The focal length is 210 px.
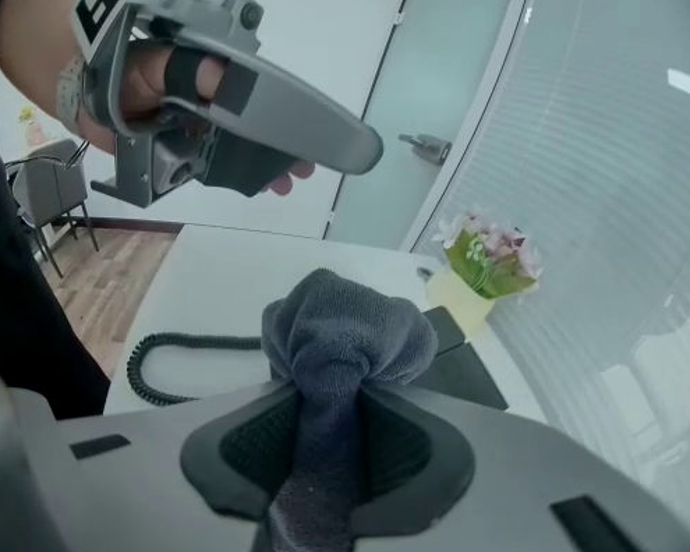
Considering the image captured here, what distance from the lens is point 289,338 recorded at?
10.3 cm

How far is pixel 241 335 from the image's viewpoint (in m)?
0.224

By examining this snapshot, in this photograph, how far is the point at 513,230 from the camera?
0.990 ft

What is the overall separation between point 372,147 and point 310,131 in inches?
1.15

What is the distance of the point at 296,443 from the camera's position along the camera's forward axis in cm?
8.2

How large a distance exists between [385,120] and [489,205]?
79.8 cm

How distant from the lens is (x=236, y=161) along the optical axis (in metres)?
0.121

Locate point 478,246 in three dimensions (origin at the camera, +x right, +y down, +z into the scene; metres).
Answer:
(0.213, -0.046, 0.305)

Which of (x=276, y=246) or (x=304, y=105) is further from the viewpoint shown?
(x=276, y=246)

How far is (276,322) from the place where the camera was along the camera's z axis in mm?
108

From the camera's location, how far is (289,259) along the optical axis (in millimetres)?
360

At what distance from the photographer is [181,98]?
6.2cm

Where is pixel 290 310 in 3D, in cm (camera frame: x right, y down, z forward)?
(-2.9, 1.8, 10.8)

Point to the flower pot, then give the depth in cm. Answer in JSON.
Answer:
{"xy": [484, 271], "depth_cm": 32.2}

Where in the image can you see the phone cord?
(184, 340)

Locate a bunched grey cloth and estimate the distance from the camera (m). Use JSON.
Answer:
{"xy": [345, 328], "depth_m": 0.102}

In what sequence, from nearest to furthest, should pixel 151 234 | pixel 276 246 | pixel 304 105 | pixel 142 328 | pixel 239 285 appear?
pixel 304 105 < pixel 142 328 < pixel 239 285 < pixel 276 246 < pixel 151 234

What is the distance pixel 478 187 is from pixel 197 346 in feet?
2.159

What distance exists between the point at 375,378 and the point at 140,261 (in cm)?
176.9

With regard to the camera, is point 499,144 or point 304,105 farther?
point 499,144
